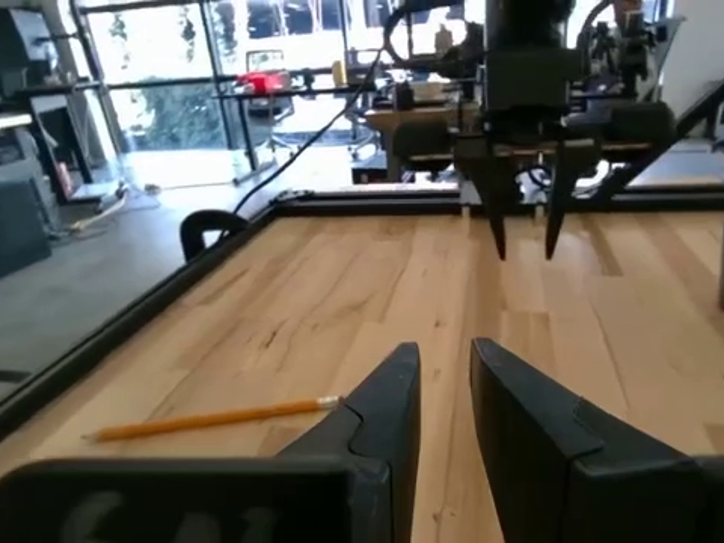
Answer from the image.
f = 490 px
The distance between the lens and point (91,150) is 4.27 metres.
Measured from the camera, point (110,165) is 4.45 metres away.
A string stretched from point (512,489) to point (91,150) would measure 4.89 metres.
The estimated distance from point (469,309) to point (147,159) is 4.57 metres.
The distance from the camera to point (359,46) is 3.56 metres.
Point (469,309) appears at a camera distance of 0.47 metres.
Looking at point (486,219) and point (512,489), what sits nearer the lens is point (512,489).
